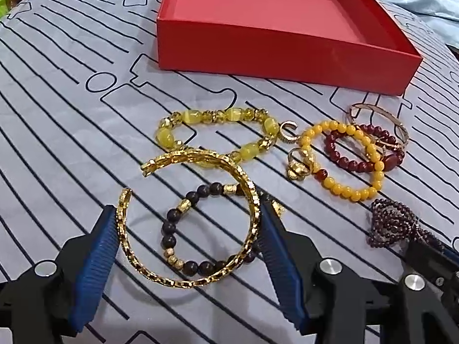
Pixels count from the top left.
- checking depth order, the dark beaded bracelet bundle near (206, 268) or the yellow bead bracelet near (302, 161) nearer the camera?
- The dark beaded bracelet bundle is in front.
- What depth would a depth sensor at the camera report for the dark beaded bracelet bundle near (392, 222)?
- Roughly 15.8 centimetres from the viewpoint.
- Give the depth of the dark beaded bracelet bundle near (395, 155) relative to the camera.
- 19.4 centimetres or so.
